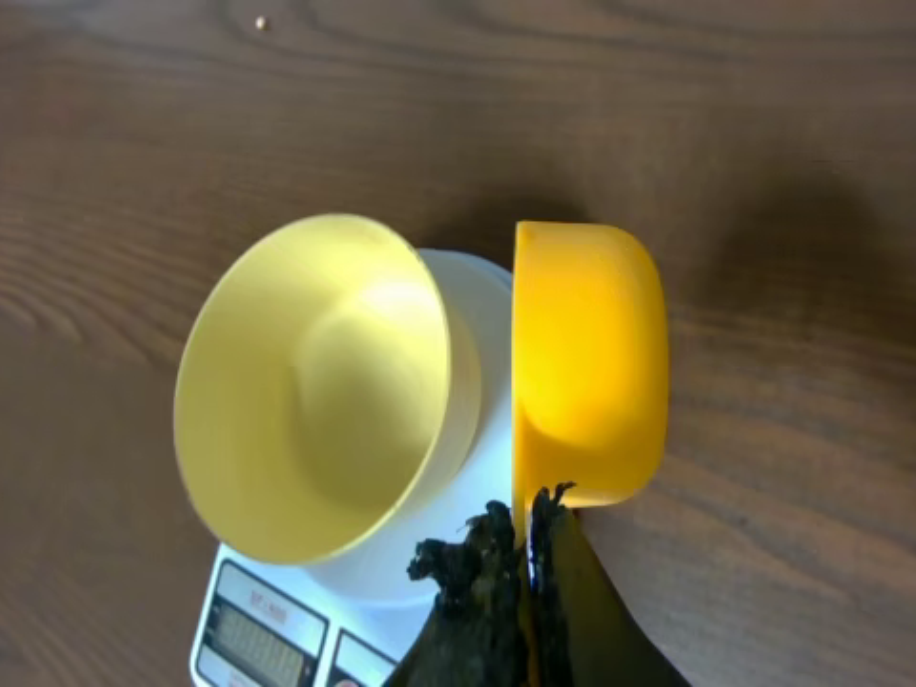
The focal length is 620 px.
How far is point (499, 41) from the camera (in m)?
0.32
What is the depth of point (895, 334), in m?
0.21
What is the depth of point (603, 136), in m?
0.28
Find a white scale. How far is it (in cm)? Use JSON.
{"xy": [313, 626], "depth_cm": 25.5}
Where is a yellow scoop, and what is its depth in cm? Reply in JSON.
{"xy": [590, 327], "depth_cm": 12.4}
